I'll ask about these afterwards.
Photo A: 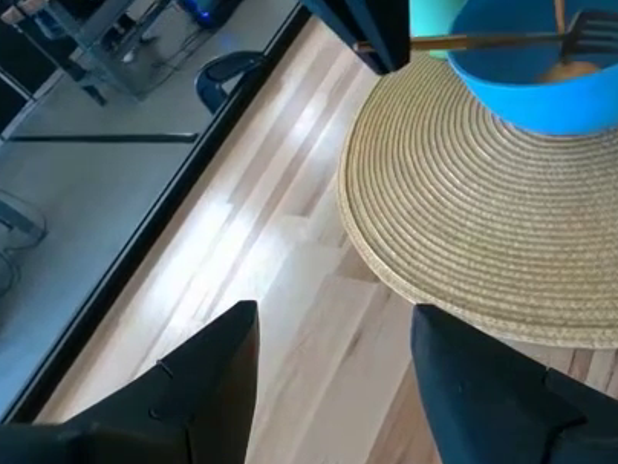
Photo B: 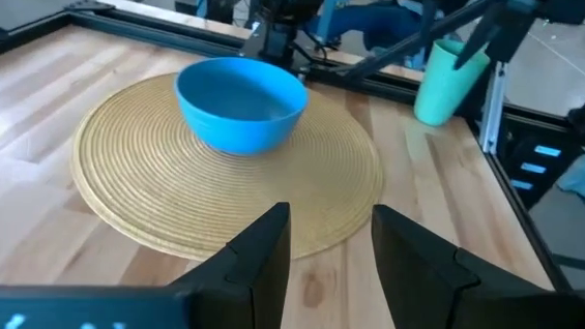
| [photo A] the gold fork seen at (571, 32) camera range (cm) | 31.8 |
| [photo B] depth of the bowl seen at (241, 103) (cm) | 45.1 |
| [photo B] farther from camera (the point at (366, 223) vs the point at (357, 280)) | point at (366, 223) |
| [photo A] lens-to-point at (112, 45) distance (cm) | 362.3 |
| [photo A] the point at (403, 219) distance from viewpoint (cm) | 35.1 |
